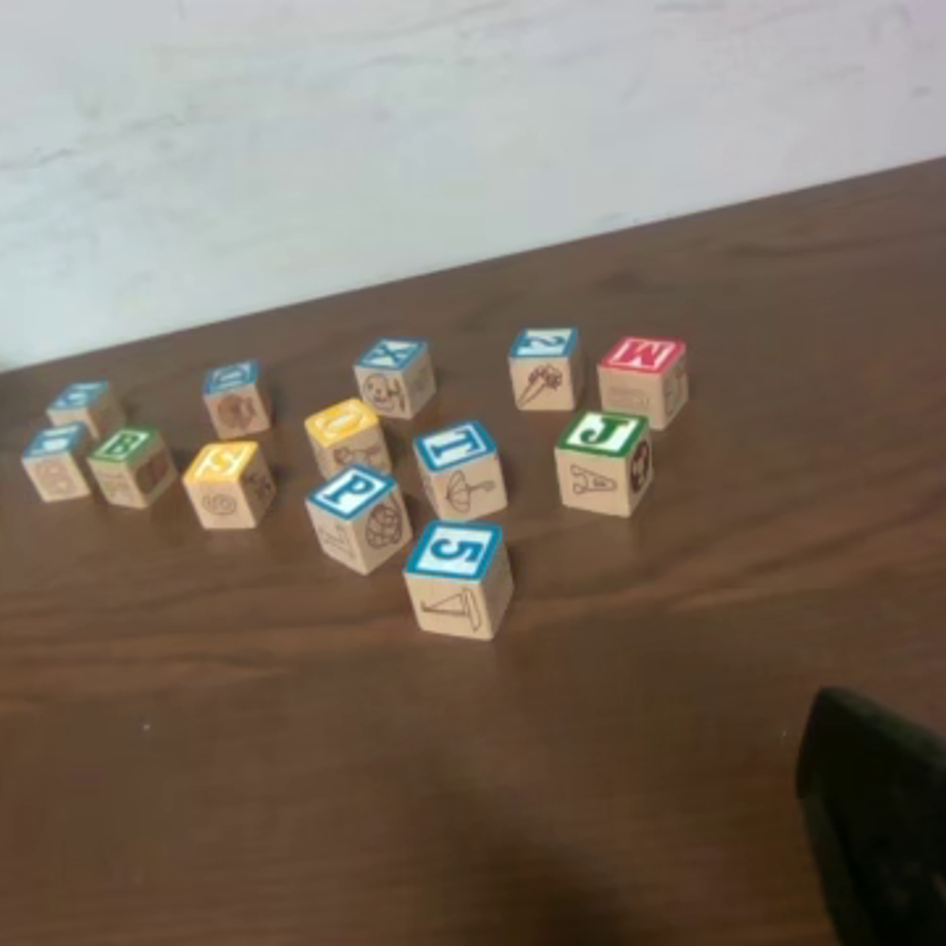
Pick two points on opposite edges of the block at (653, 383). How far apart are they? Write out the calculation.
True size ~ 3.8 cm
Edge pixels: (600, 383), (687, 383)
Apparent size = 687 - 600 = 87 px
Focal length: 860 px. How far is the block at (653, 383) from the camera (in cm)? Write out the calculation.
Distance = focal length * true size / apparent size = 860 * 3.8 / 87 = 37.6 cm
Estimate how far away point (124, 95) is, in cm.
54.4
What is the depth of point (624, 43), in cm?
52.0
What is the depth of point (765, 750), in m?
0.249
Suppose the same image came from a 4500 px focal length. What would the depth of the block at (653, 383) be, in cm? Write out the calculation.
Distance = focal length * true size / apparent size = 4500 * 3.8 / 87 = 196.6 cm
